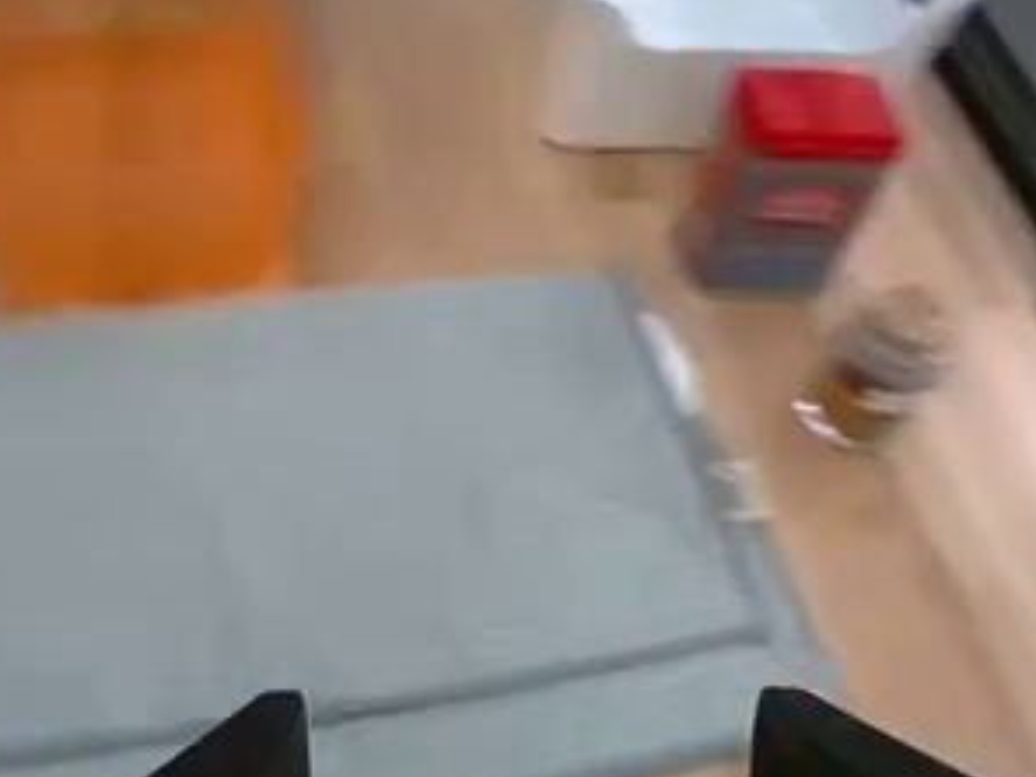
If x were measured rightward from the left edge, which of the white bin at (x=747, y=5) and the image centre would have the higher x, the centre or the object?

the object

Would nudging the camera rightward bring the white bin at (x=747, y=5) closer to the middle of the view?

yes

